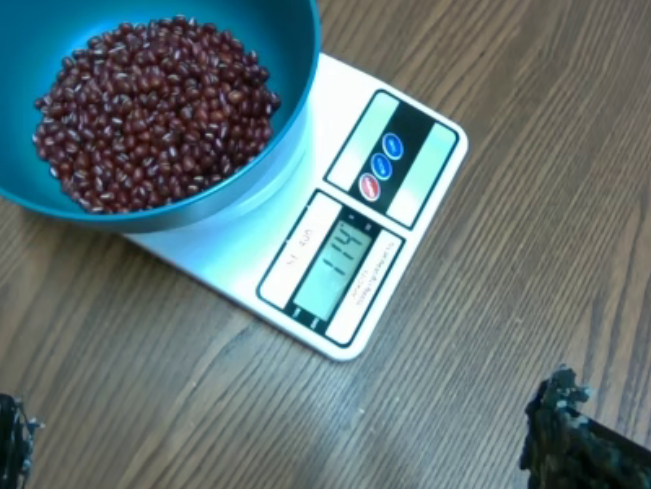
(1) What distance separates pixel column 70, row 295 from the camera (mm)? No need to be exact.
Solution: 283 millimetres
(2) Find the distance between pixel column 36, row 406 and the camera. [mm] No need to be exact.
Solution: 264 millimetres
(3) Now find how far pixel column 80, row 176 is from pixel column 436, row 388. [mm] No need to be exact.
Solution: 210 millimetres
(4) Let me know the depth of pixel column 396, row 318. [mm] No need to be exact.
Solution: 290 millimetres
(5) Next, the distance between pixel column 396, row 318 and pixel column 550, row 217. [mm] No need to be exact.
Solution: 109 millimetres
